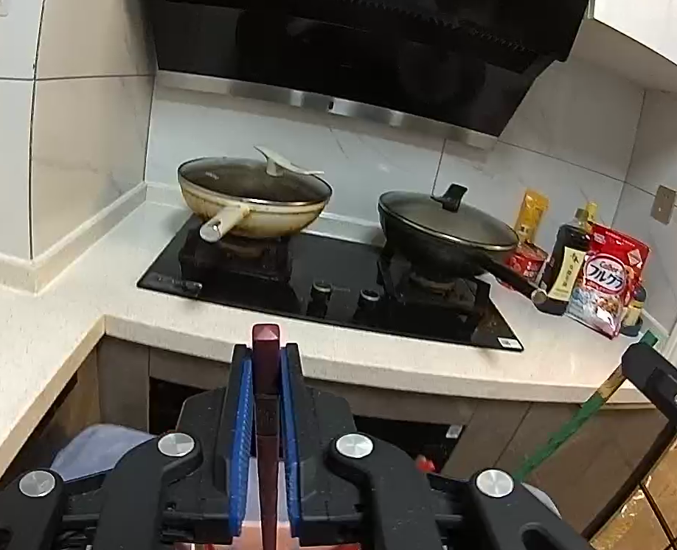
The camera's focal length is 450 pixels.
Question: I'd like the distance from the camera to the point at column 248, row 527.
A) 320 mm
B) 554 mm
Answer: A

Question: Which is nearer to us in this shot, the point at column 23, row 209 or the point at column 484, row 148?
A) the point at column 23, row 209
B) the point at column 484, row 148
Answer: A

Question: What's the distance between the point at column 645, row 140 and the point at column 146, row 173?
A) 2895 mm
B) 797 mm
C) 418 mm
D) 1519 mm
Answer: D

